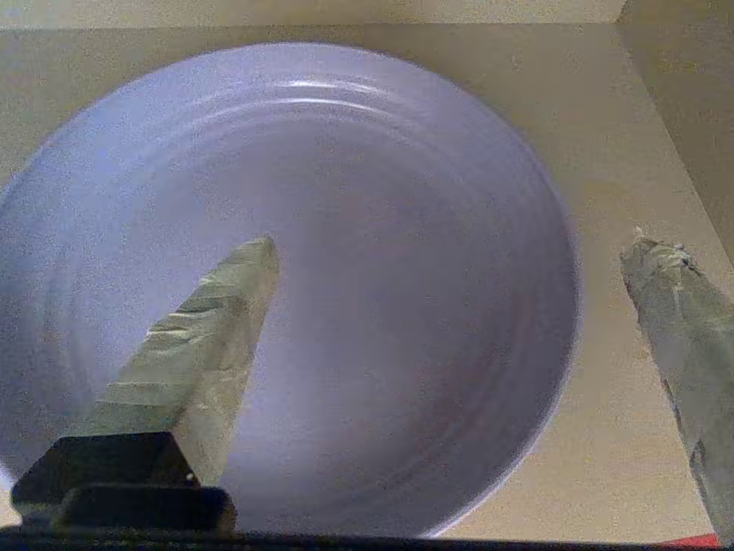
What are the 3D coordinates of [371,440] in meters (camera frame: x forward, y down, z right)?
(0.175, 0.058, 0.002)

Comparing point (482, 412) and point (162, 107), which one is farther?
point (162, 107)

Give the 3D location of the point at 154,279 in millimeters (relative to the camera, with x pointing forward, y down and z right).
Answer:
(206, 2, -85)

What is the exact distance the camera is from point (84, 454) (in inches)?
2.97

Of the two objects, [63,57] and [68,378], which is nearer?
[68,378]

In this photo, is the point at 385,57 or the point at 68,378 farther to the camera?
the point at 385,57

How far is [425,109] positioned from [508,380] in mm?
126

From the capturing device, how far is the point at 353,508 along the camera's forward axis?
16.3 cm

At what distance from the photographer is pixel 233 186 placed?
22.6 cm

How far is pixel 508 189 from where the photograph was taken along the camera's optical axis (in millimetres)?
207

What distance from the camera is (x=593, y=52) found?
0.263m

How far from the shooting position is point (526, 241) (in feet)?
0.655

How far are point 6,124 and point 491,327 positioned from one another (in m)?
0.242

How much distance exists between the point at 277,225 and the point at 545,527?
0.155 m

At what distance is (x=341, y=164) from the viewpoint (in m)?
0.230

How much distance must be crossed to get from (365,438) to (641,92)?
0.725ft

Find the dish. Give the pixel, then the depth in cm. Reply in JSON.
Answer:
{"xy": [351, 252], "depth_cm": 21.3}

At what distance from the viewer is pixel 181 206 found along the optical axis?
0.727 feet
